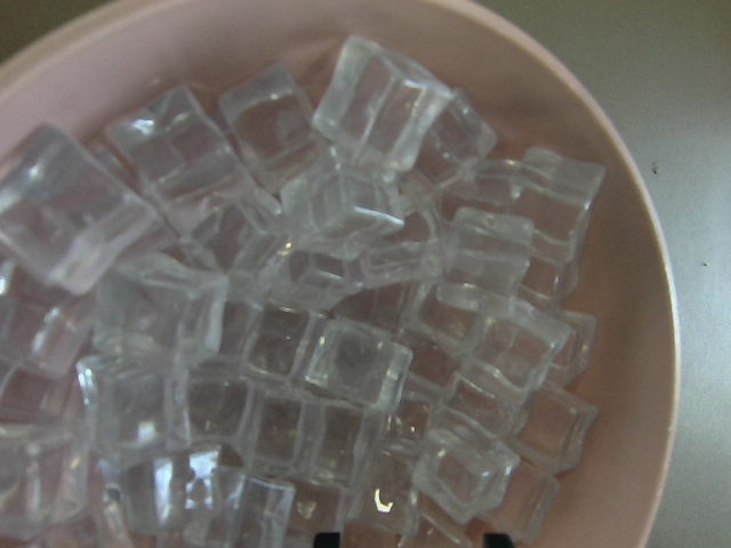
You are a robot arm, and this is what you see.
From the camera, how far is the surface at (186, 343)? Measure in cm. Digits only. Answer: 13
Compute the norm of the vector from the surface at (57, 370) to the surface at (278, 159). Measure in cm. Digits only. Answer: 7
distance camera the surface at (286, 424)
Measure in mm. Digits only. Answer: 157
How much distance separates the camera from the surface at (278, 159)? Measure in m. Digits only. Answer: 0.13
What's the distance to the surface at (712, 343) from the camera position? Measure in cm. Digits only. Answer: 34
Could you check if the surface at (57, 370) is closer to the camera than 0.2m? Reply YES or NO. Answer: YES.
